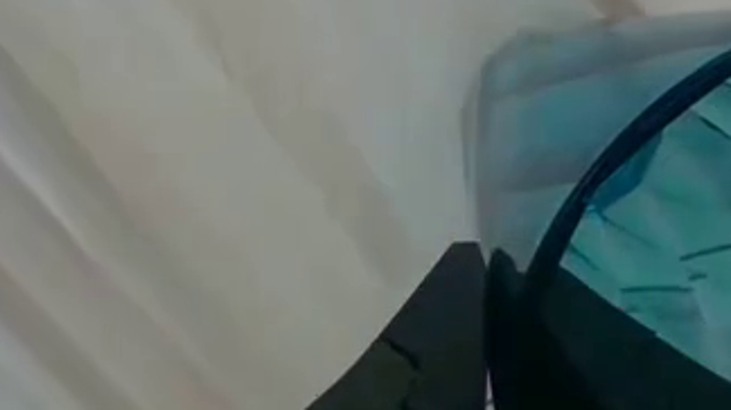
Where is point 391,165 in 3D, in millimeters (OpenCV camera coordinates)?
(11, -16, 286)

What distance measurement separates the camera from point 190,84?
0.298m

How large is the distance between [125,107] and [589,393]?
273 mm

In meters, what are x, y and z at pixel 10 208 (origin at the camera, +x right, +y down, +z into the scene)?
(-0.178, 0.001, 0.390)

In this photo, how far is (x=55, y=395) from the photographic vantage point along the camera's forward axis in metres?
0.413

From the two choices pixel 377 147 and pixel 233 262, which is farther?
pixel 233 262

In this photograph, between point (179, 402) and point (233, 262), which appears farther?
point (179, 402)

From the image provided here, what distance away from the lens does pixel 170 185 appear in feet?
1.024

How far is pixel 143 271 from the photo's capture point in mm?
377

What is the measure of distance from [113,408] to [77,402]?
0.021 m

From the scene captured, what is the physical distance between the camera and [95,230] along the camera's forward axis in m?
0.379

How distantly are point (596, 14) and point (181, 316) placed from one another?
24.3 cm

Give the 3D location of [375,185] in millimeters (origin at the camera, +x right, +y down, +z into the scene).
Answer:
(5, -8, 290)

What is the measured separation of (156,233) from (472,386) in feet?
0.885

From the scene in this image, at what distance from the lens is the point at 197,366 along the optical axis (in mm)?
382

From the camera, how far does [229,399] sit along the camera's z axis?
0.382 meters

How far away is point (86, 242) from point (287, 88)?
0.513 feet

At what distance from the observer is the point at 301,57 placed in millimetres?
283

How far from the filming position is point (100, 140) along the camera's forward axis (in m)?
0.315

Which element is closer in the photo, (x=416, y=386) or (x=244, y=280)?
(x=416, y=386)

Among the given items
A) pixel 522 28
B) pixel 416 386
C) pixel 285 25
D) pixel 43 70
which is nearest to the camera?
pixel 416 386

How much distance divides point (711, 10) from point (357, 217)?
6.40 inches

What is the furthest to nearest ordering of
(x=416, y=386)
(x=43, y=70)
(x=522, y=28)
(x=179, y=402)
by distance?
(x=179, y=402) > (x=43, y=70) > (x=522, y=28) > (x=416, y=386)
